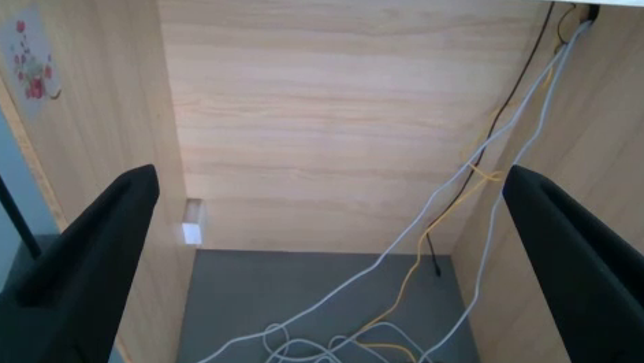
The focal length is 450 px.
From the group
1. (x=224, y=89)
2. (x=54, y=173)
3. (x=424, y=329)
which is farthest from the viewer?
(x=424, y=329)

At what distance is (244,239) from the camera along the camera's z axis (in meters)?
1.237

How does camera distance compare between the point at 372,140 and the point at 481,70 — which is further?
the point at 372,140

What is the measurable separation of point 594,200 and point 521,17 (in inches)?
13.57

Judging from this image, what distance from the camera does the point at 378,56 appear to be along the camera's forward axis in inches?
35.21

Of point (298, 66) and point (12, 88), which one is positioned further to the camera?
point (298, 66)

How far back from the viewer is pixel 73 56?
0.498m

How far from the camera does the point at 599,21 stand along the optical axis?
2.653ft

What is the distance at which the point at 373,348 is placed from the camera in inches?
44.27

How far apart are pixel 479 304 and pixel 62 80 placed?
3.377 feet

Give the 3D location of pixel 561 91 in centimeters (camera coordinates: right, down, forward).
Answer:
(44.1, -16.5, 88.9)

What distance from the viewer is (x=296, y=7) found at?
2.687 ft

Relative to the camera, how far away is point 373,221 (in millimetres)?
1217

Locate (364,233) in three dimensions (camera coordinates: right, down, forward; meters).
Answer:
(0.113, 0.144, 1.252)

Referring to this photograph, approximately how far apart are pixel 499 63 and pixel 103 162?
2.405ft

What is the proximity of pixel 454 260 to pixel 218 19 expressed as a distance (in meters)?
0.873

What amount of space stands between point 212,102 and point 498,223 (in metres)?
0.689

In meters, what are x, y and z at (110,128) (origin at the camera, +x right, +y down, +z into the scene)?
(-0.281, -0.069, 0.608)

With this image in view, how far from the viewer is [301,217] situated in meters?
1.192

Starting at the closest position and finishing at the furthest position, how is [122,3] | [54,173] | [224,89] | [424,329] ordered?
[54,173], [122,3], [224,89], [424,329]

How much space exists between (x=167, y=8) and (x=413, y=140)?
1.848 ft

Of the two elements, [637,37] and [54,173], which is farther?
[637,37]

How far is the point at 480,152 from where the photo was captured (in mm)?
1063
